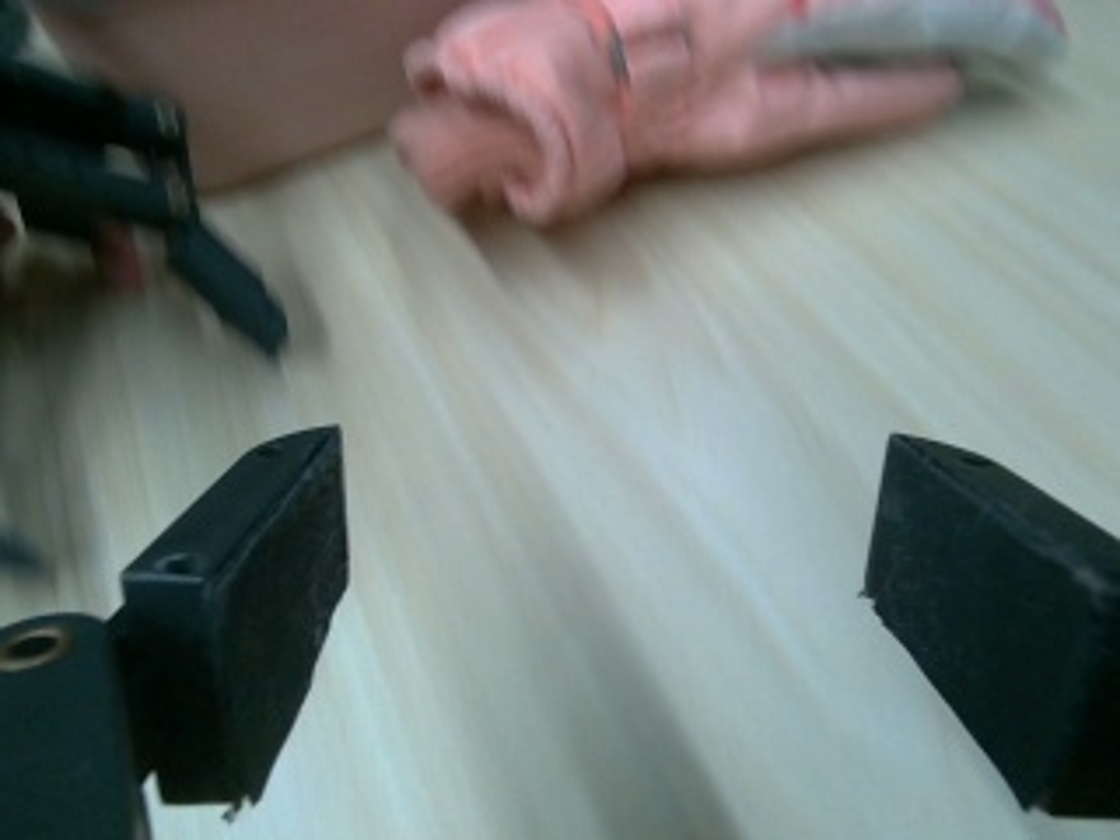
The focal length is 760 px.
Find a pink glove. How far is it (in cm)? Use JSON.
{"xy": [579, 96], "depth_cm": 19.9}
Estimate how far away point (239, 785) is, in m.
0.068
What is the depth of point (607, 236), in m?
0.243
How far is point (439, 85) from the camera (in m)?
0.221
